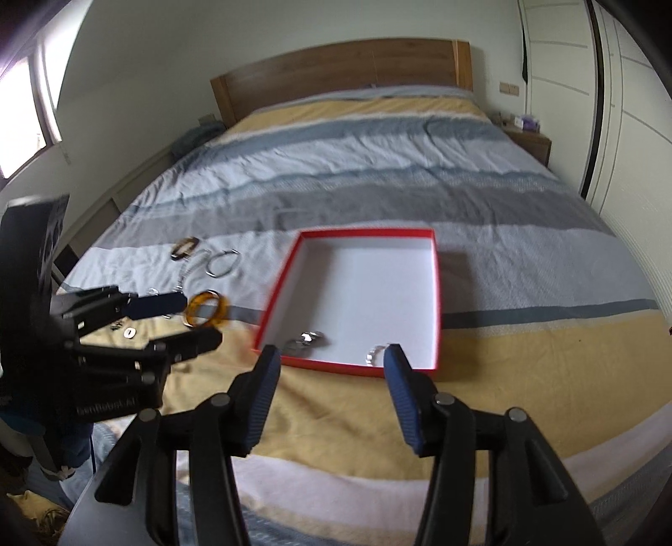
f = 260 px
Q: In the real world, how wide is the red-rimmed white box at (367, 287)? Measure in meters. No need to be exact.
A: About 0.22 metres
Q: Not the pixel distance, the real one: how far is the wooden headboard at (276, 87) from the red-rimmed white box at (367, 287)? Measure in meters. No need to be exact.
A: About 1.78 metres
